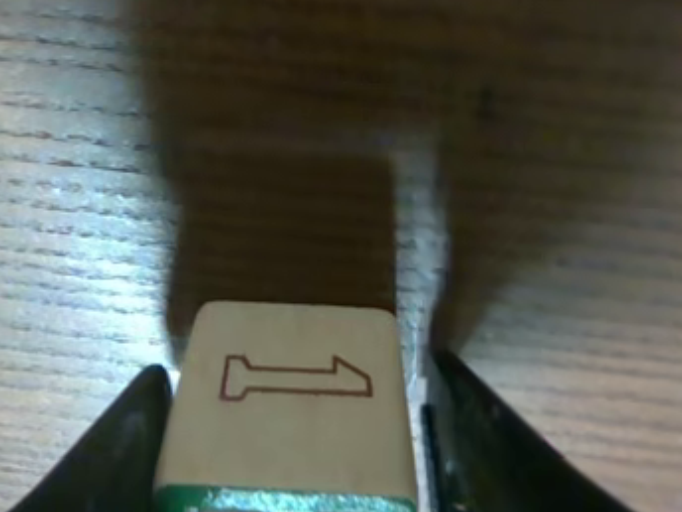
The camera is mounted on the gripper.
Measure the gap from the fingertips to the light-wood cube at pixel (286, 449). 1.7 centimeters.
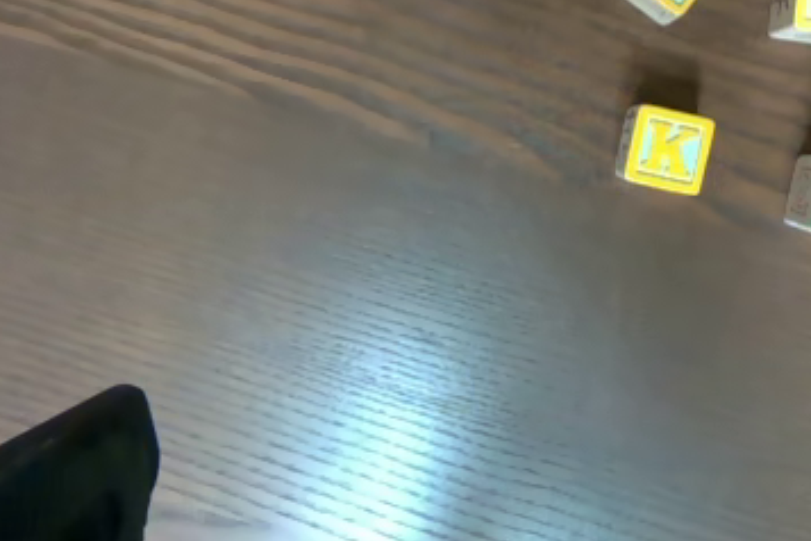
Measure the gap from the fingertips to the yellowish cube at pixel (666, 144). 20.4 centimeters.
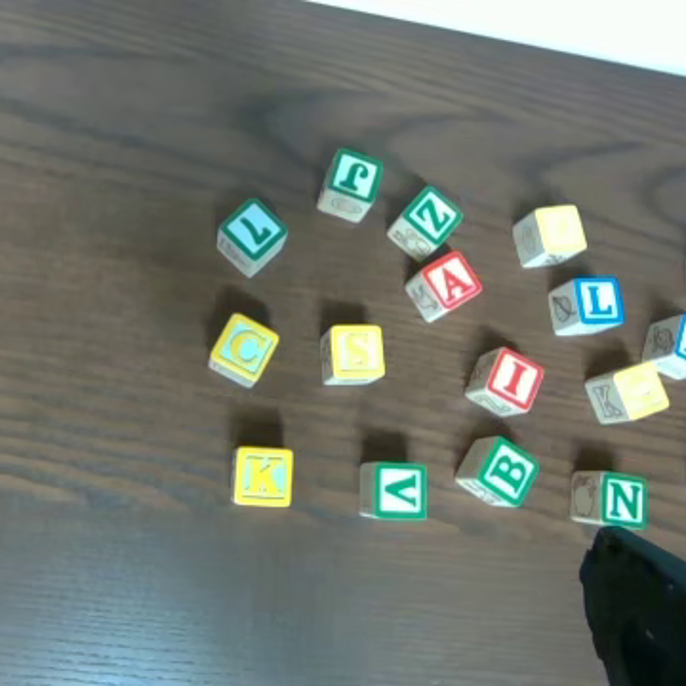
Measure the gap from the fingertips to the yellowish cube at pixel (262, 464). 23.8 centimeters.
